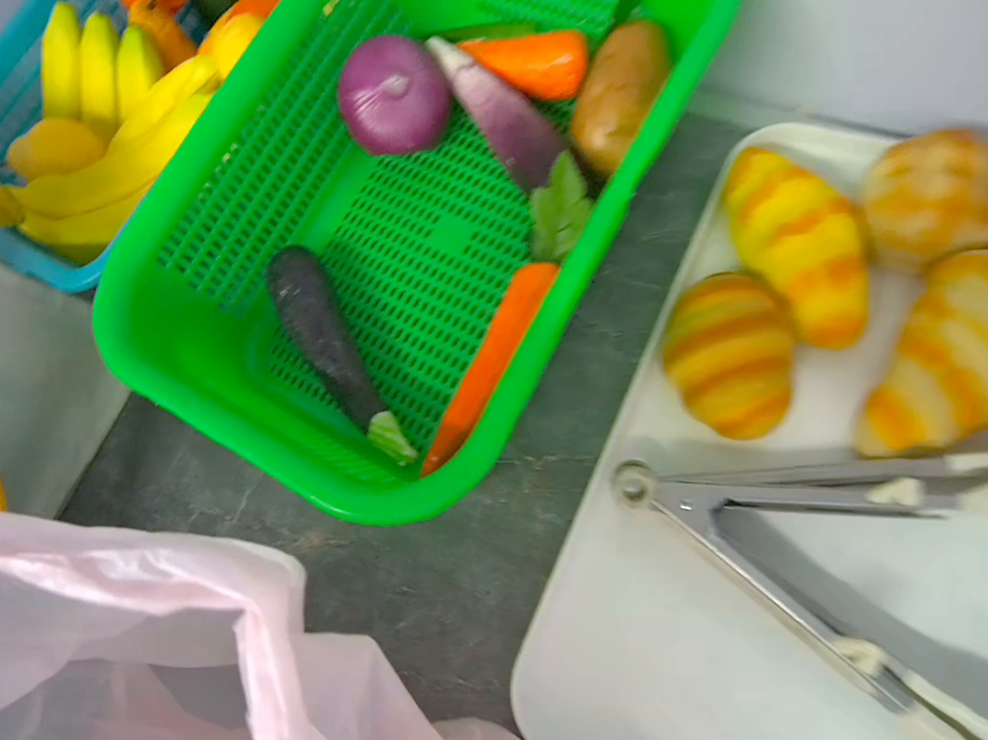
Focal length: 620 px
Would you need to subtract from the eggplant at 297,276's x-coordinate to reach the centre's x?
No.

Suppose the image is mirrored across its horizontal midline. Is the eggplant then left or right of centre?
Left.

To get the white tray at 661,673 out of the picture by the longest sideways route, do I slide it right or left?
Left.

